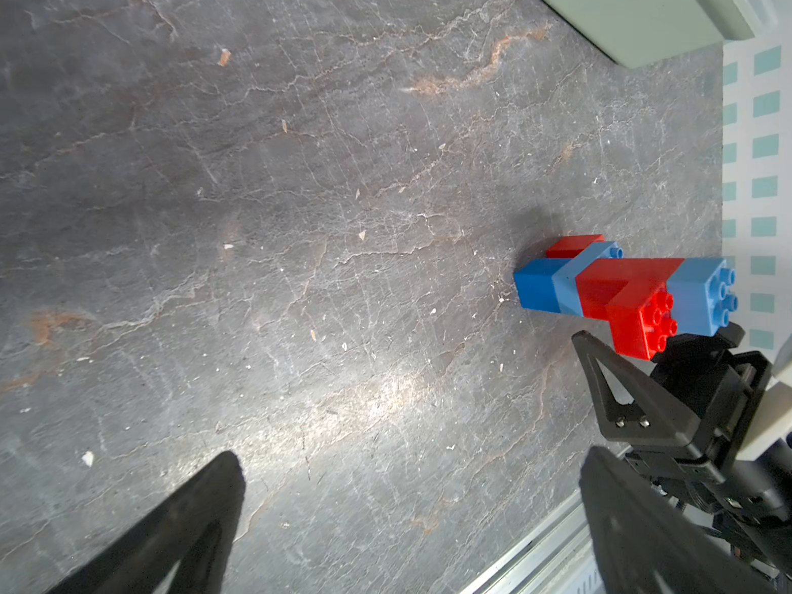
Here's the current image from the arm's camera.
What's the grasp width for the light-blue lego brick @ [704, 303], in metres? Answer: 0.035 m.
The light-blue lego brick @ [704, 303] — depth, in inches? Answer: 7.6 in.
